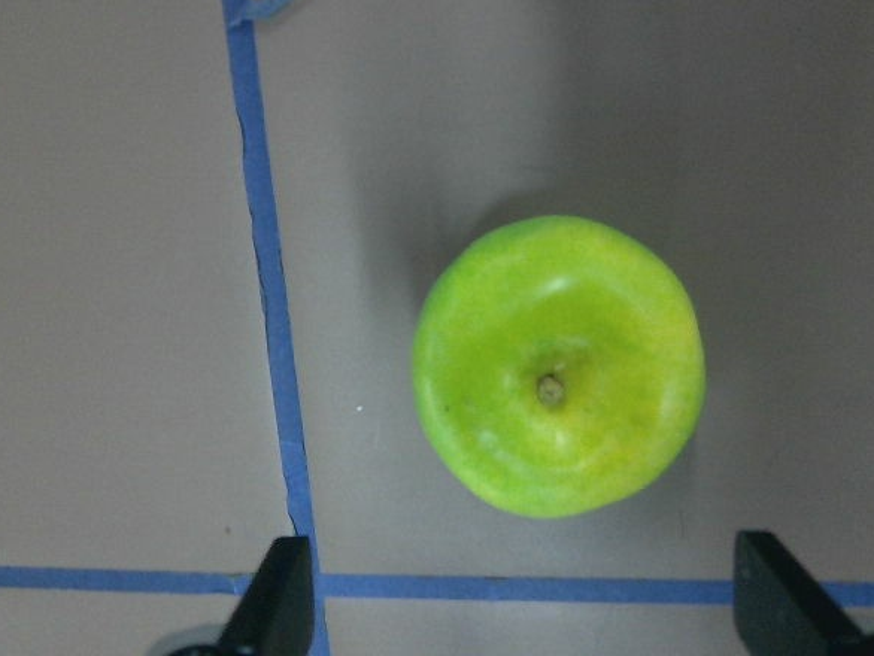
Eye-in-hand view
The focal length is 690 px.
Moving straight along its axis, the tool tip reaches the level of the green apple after 9 mm.
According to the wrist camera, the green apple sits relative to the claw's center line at 40 mm up.
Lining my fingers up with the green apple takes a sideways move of 10 mm to the right.
